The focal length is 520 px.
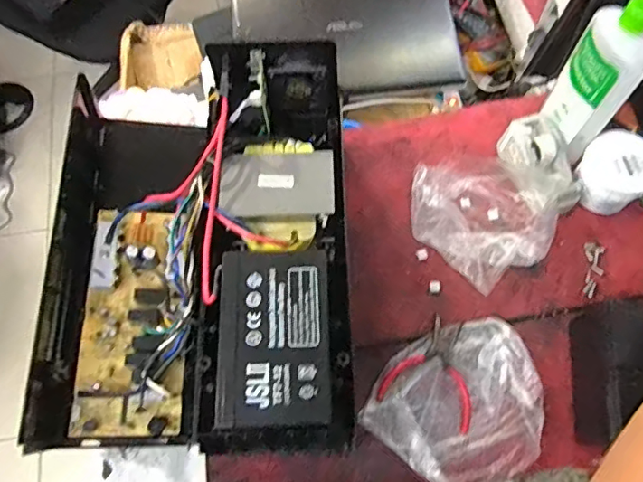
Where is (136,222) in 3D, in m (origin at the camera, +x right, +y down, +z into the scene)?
(-0.202, -0.021, 0.575)

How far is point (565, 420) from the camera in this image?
1.734ft

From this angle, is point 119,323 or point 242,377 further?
point 119,323

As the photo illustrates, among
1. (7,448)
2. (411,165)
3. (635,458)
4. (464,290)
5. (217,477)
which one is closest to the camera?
(635,458)

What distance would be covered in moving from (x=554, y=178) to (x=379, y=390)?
0.312 m

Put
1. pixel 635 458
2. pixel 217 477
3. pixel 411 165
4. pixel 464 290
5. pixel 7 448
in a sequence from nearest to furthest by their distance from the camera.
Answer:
pixel 635 458, pixel 217 477, pixel 464 290, pixel 411 165, pixel 7 448

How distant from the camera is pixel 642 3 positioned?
1.532ft

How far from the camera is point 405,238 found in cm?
60.8

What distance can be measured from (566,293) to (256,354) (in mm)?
358

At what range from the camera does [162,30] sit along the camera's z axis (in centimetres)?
85.4

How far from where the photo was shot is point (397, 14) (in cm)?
80.9

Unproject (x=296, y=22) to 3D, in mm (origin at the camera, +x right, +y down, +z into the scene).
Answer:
(-38, -335, 801)

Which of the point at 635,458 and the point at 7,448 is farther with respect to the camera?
the point at 7,448

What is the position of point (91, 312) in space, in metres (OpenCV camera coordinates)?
(-0.236, 0.074, 0.543)

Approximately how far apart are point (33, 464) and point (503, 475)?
56.24 inches

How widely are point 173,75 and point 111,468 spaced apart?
57.9 cm

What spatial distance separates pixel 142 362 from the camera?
1.686 ft

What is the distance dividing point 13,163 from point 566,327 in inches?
65.44

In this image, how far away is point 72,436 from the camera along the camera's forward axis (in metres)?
0.507

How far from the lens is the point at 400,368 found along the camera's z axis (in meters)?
0.549

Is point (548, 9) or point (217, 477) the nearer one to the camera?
point (217, 477)

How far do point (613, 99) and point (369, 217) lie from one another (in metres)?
0.285

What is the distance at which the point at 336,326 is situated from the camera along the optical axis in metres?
0.457
